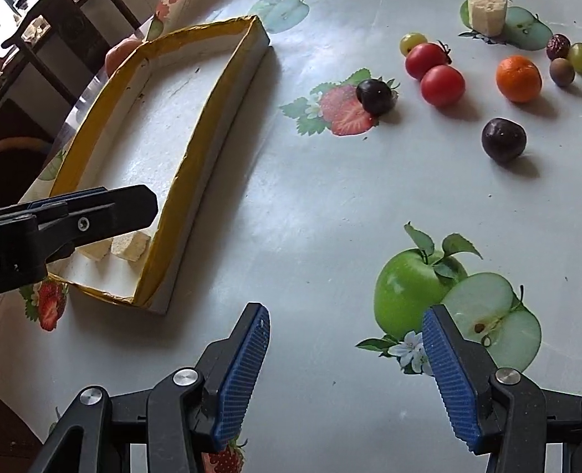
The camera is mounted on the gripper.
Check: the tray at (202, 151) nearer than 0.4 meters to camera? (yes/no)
yes
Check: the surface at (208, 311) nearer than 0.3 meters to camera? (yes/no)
yes
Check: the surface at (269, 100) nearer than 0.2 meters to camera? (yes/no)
no
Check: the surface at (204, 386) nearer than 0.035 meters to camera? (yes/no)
no
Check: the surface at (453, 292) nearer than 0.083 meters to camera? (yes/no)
no
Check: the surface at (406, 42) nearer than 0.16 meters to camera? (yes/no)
no
